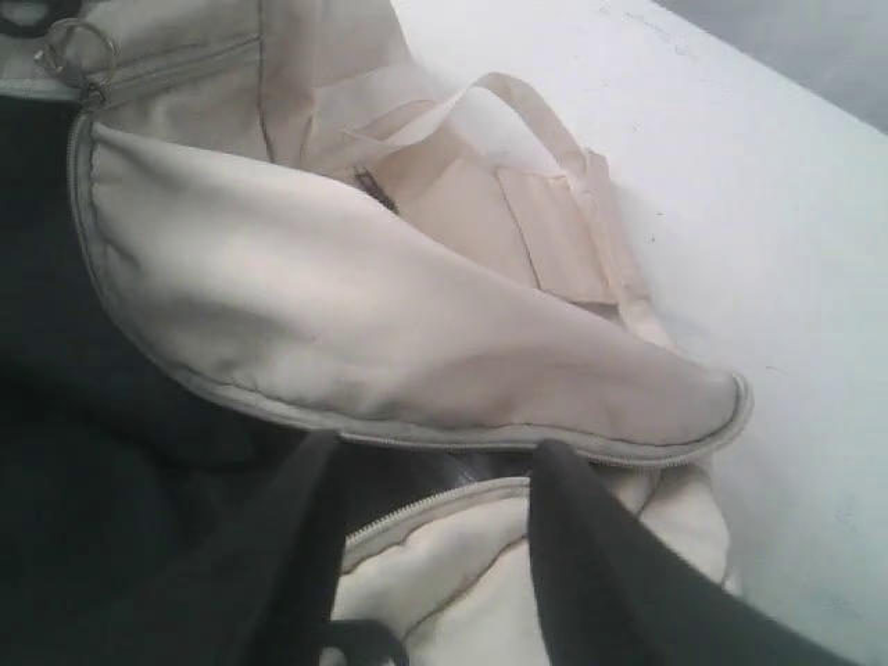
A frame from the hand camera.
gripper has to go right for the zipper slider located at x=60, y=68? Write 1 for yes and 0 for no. 0
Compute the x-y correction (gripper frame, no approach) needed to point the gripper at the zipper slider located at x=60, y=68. You'd move 18.2 centimeters to the left and 6.2 centimeters up.
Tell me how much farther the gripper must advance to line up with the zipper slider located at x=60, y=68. About 25.4 centimeters along the axis.
